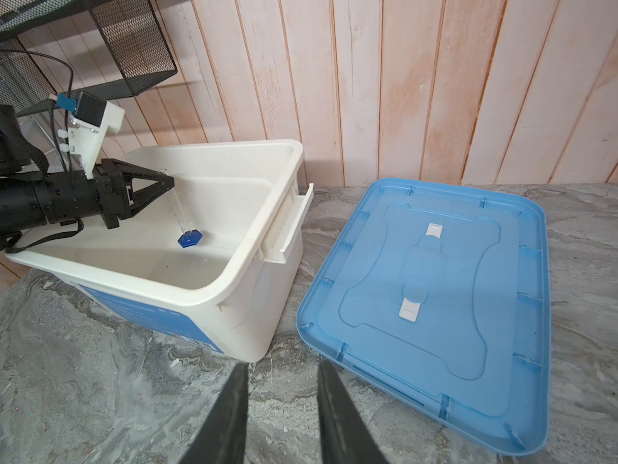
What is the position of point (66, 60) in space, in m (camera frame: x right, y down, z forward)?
(-0.507, -0.336, 0.481)

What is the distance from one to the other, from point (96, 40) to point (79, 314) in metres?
0.48

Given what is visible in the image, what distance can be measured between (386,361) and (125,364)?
0.34 meters

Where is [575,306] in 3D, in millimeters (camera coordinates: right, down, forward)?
(291, 77, 321)

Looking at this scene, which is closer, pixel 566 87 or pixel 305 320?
pixel 305 320

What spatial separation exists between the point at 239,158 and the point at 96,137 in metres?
0.17

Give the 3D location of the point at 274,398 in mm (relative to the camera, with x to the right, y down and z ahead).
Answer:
(-40, 175, 290)

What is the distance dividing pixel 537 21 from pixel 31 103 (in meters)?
0.83

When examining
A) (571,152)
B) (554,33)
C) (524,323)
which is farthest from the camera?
(571,152)

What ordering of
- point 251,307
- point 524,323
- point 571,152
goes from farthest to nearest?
1. point 571,152
2. point 524,323
3. point 251,307

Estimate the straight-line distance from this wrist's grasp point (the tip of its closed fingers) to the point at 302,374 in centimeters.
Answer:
23.5

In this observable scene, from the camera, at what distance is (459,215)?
0.43m

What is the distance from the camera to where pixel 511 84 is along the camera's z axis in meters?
0.39

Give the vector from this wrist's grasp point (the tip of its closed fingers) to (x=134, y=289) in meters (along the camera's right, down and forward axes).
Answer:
(-0.129, -0.006, 0.101)

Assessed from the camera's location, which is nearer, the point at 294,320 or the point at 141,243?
the point at 294,320

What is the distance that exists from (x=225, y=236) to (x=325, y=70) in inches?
12.34

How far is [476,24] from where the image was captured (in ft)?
1.15

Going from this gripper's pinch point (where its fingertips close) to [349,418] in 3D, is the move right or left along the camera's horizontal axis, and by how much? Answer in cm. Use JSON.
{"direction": "right", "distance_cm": 2.2}

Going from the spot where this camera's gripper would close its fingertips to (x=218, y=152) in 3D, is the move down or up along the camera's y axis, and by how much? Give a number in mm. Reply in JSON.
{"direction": "up", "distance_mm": 158}

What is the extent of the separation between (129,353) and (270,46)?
488 millimetres

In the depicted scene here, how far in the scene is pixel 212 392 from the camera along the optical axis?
0.989 feet

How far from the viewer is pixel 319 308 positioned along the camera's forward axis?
1.155 ft

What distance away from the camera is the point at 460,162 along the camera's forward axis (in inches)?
18.40

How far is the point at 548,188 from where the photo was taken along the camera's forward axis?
0.45 metres

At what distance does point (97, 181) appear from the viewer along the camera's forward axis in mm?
276

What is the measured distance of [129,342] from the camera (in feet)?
1.19

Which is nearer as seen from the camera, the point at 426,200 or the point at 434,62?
the point at 434,62
